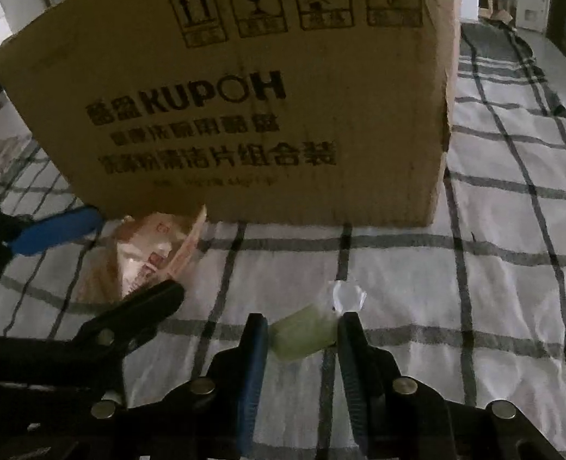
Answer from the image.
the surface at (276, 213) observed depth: 176 mm
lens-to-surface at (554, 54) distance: 1714 mm
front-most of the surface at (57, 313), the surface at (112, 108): the surface at (112, 108)
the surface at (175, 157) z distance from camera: 155 mm
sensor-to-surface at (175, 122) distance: 136 mm
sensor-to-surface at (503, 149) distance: 187 mm
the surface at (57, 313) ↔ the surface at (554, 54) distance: 3088 mm
